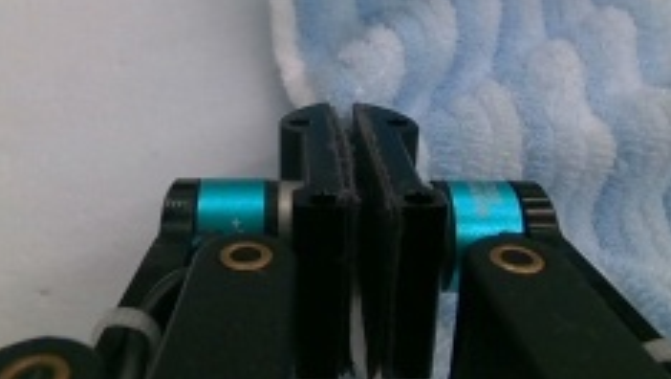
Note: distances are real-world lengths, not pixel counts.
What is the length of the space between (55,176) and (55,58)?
1.25 inches

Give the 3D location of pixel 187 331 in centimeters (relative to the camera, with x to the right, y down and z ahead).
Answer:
(-1.4, 1.4, 6.1)

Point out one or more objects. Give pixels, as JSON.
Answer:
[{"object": "towel", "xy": [652, 27]}]

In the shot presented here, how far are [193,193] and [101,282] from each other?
1.64 inches

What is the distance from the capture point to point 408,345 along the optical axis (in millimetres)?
84

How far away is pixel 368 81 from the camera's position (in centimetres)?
13.6

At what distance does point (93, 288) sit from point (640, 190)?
117mm

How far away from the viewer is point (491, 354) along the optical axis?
0.230 feet

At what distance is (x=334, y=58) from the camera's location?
0.142m

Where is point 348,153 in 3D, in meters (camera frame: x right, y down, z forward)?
(0.002, -0.005, 0.093)

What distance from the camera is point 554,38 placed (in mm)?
168

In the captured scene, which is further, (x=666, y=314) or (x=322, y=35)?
(x=322, y=35)

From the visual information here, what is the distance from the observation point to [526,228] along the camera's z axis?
83 millimetres

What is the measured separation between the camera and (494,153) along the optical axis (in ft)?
0.447

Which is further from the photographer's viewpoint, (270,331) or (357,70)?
(357,70)

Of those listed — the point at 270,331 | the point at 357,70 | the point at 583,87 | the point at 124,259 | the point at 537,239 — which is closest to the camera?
the point at 270,331

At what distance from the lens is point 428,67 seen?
0.481 ft
